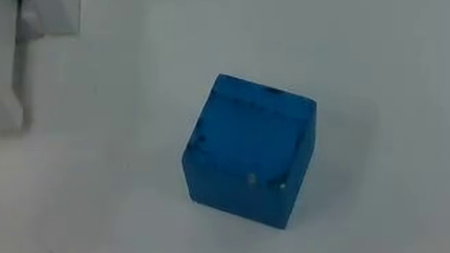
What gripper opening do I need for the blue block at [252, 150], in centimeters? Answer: 6.0 centimeters
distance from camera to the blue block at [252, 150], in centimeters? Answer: 37.5 centimeters
